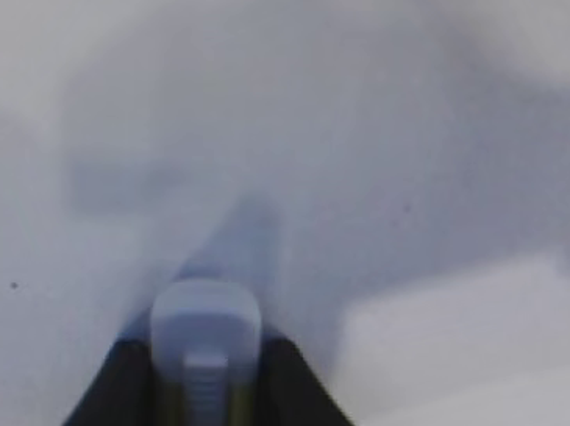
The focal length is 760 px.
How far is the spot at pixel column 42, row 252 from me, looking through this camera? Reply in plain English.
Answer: The spot at pixel column 42, row 252 sits 10.6 cm from the camera.
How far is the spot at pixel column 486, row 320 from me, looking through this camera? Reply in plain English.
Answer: The spot at pixel column 486, row 320 sits 11.7 cm from the camera.
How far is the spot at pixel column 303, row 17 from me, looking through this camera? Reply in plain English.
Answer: The spot at pixel column 303, row 17 sits 9.7 cm from the camera.
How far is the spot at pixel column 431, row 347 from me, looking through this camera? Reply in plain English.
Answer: The spot at pixel column 431, row 347 sits 11.8 cm from the camera.
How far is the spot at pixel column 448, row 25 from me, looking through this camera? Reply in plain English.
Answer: The spot at pixel column 448, row 25 sits 9.9 cm from the camera.
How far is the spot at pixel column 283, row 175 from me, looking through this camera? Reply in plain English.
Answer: The spot at pixel column 283, row 175 sits 10.5 cm from the camera.
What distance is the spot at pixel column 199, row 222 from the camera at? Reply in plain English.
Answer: From the viewpoint of this photo, the spot at pixel column 199, row 222 is 10.7 cm away.
